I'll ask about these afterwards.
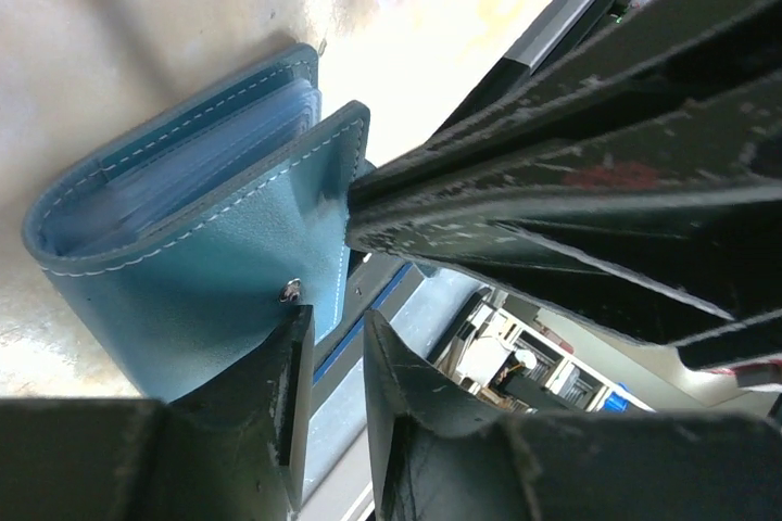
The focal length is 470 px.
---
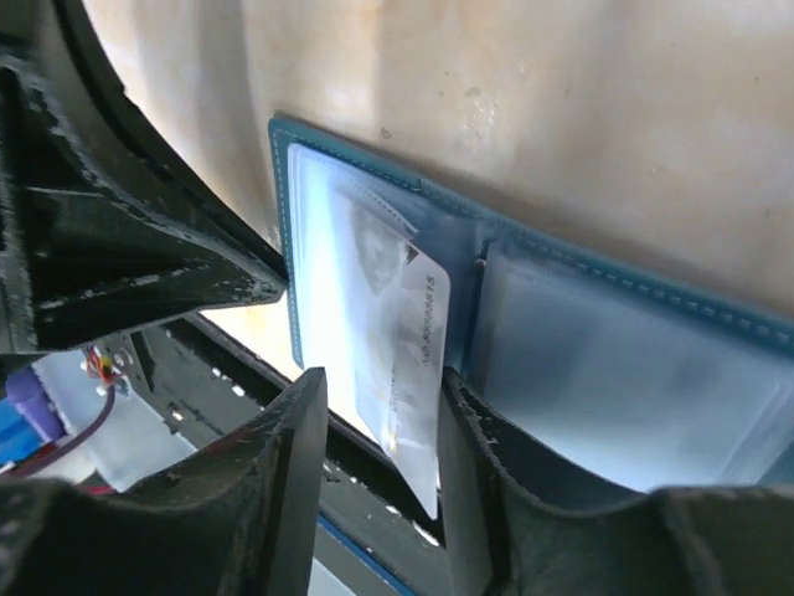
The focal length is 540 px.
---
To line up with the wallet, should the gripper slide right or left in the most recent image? Right.
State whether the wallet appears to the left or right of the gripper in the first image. Left.
